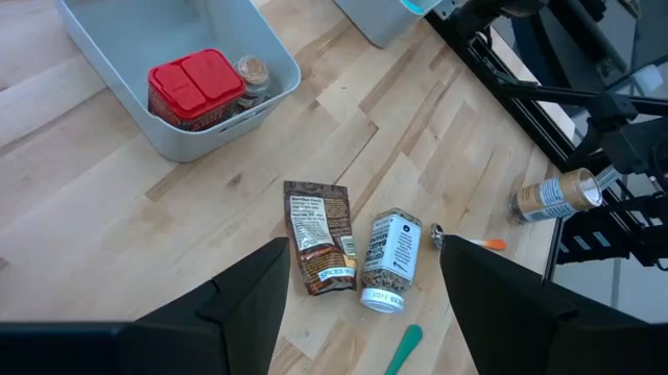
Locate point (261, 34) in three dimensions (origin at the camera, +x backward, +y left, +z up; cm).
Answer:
(-33.1, 7.4, 15.4)

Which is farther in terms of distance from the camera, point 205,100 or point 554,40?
point 554,40

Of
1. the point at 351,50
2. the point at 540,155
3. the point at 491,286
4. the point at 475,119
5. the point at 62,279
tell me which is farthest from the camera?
the point at 540,155

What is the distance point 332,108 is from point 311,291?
0.230 m

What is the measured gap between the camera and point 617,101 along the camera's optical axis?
1.410 feet

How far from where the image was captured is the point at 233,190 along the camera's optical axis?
338mm

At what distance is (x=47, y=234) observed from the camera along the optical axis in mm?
256

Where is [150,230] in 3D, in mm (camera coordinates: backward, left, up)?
(-291, 161, -35)

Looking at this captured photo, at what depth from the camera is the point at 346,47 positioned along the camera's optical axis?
0.482m

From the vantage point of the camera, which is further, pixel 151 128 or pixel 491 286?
pixel 151 128

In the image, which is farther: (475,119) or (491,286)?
(475,119)

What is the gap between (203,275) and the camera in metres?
0.300

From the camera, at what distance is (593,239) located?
2.383 feet

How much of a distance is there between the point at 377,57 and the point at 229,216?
0.333 metres

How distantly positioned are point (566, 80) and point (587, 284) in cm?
128.8

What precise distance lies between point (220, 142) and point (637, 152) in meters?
0.443

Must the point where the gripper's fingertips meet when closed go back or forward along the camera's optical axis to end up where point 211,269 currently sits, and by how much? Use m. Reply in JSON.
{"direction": "forward", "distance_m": 0.195}

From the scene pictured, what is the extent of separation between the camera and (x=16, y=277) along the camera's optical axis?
24.0 centimetres

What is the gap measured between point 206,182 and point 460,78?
48.4 centimetres

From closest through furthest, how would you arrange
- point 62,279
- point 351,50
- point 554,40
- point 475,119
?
point 62,279, point 351,50, point 475,119, point 554,40

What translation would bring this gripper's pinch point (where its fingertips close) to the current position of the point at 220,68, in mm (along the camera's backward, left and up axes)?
(-166, 105, 119)

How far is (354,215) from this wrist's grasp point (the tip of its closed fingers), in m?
0.290

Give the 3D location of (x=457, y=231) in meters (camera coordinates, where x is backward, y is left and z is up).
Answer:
(-0.474, -0.170, -0.058)

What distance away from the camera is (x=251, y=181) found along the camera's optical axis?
0.350 m

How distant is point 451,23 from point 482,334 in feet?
2.079

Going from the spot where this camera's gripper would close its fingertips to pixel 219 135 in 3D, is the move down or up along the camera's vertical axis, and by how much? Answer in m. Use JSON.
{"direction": "up", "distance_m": 0.068}

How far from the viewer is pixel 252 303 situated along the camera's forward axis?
0.072 meters
